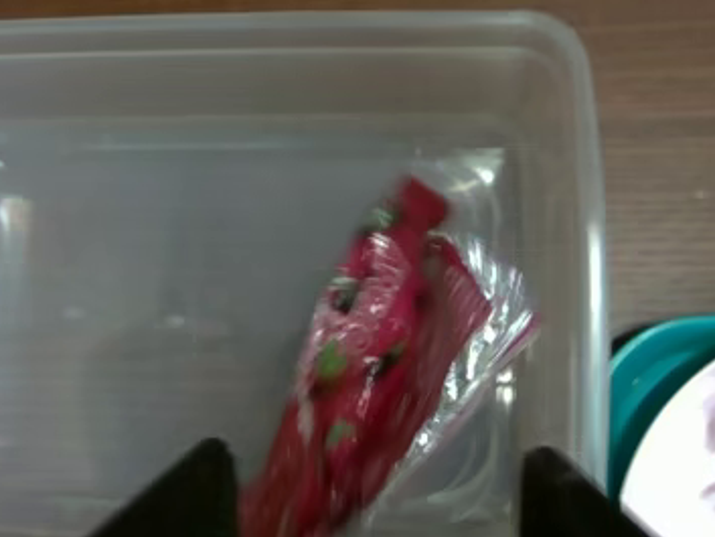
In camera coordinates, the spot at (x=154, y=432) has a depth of 12.0 in.
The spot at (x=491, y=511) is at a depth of 10.7 in.
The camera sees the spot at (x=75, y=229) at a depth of 12.7 in.
